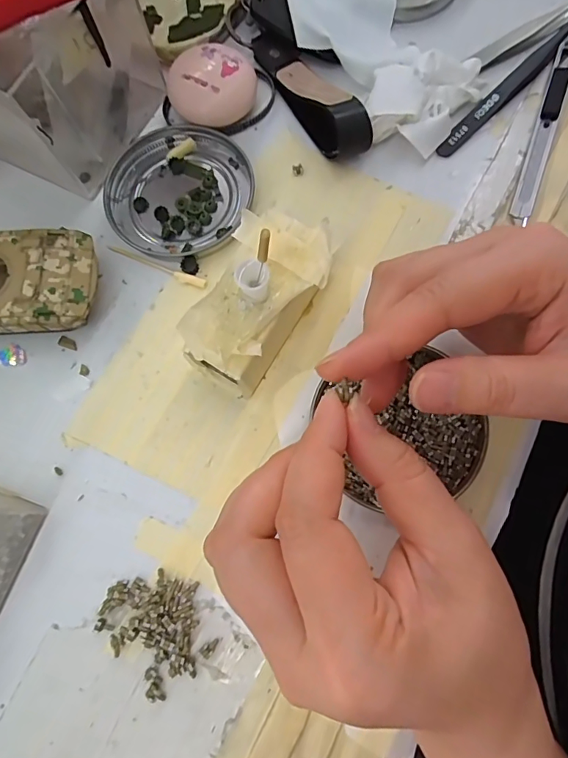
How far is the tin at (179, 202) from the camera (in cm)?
25.2
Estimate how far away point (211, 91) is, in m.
0.25
